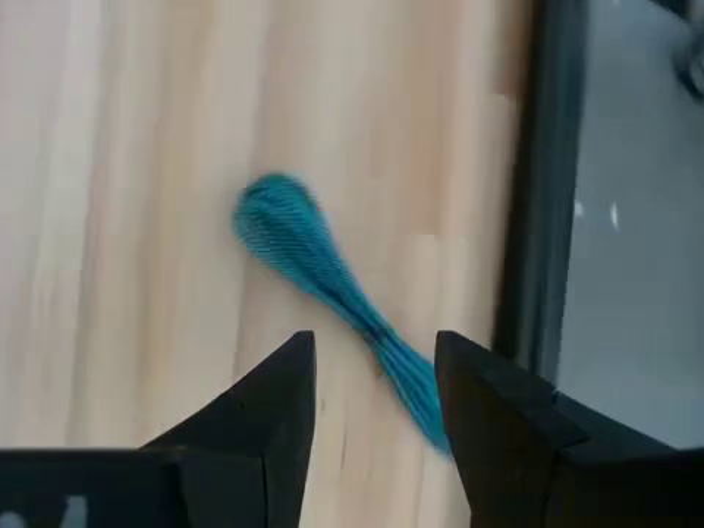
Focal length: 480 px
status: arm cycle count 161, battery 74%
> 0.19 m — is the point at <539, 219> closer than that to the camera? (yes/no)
No.
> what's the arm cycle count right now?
the arm cycle count is 161.
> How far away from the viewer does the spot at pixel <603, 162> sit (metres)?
Approx. 0.269 m.
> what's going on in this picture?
a black two-fingered gripper is over a light wooden surface where a bundle of teal cord-like strands is lying, next to a grey panel with a dark edge.
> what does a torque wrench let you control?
it lets you control how much torque you put on a bolt or nut when tightening it.
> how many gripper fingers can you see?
there are two gripper fingers in view.
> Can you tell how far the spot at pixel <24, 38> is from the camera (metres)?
Approx. 0.156 m.
